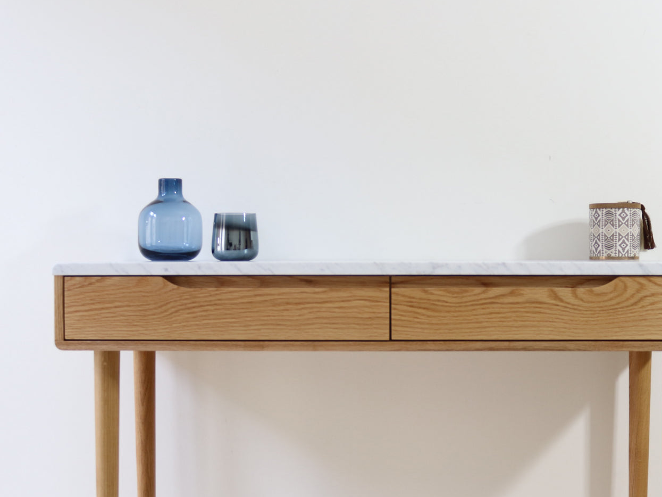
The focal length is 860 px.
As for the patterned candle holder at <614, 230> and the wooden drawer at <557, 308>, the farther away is the patterned candle holder.
